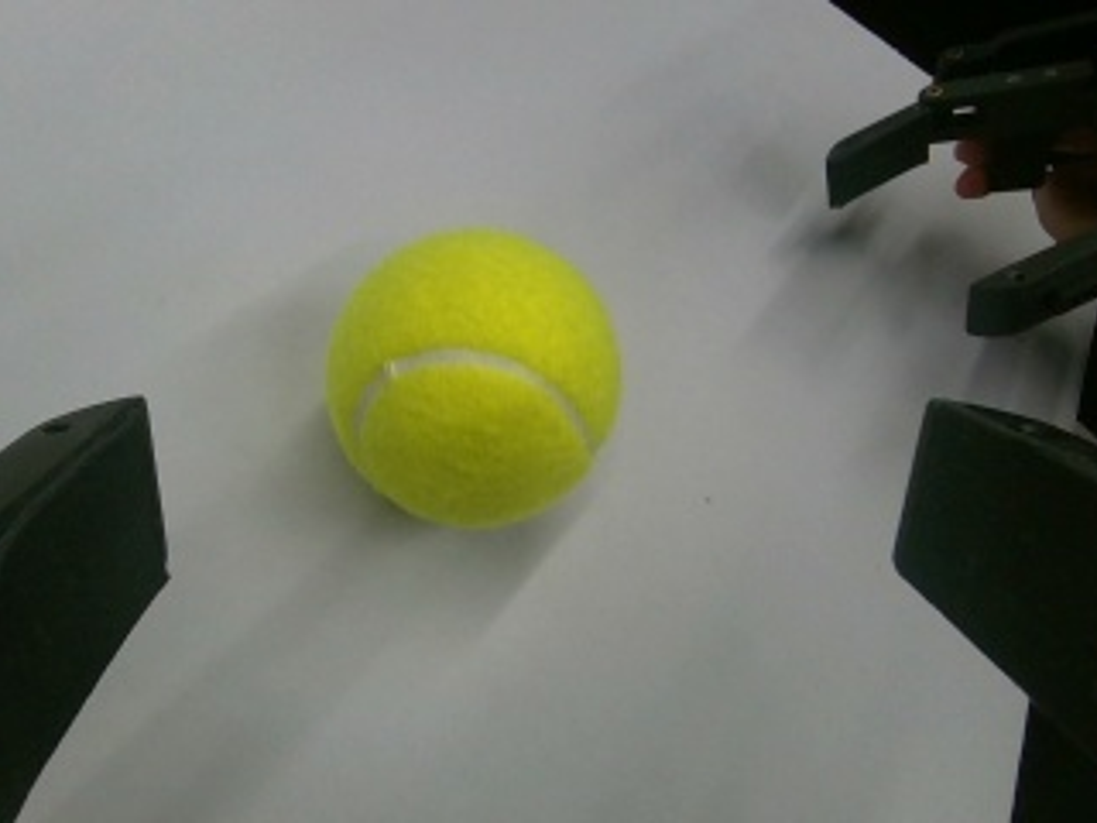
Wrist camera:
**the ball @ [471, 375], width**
6.1 centimetres

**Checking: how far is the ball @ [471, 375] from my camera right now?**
14.0 centimetres

